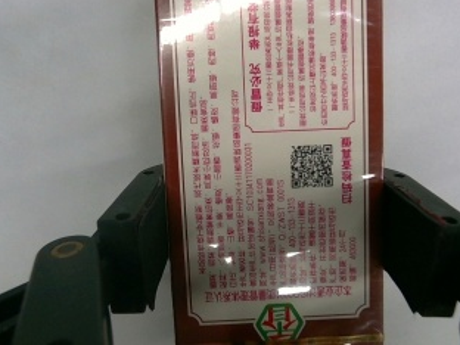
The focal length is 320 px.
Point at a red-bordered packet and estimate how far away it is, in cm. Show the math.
Position in the image: (272, 53)
Opposite edges: (165, 167), (382, 167)
Span in the image = 382 - 165 = 217 px
Real span ≈ 5.3 cm
Distance from the camera = focal length * real span / span in the image = 320 * 5.3 / 217 = 7.8 cm
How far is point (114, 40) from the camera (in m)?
0.11
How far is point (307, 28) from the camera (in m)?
0.07
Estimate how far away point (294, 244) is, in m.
0.08
